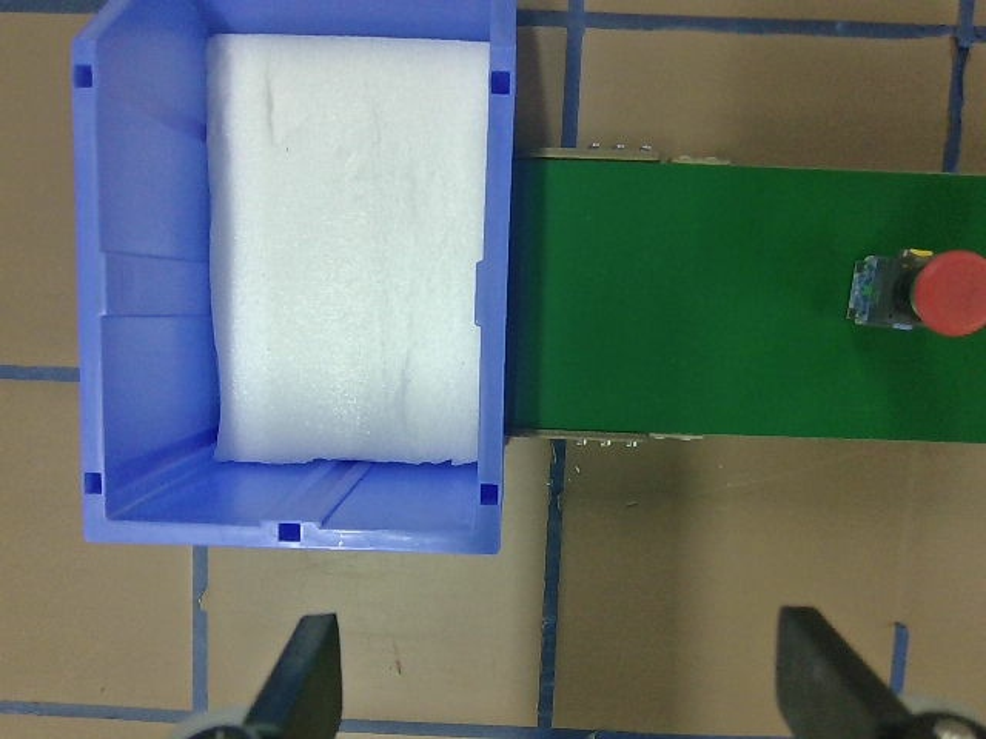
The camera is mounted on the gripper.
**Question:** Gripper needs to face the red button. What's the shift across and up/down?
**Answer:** 18.6 cm to the right; 7.8 cm up

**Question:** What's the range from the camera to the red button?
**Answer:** about 31.4 cm

